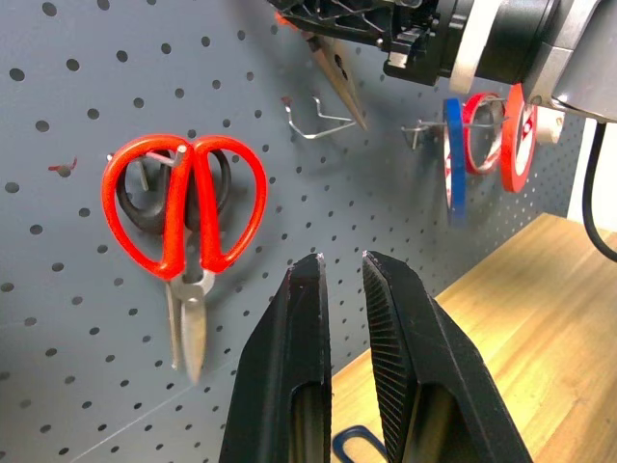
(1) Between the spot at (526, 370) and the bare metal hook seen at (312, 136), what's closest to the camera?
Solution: the bare metal hook seen at (312, 136)
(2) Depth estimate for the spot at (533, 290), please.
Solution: 0.463 metres
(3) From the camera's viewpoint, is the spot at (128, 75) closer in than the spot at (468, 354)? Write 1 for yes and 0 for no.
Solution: 0
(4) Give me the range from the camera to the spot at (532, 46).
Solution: 0.163 metres
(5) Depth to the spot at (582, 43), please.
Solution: 0.148 metres
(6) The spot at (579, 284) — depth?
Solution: 0.462 metres
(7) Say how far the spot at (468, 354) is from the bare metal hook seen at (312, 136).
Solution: 0.205 metres
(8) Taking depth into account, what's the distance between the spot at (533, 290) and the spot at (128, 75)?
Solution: 0.483 metres
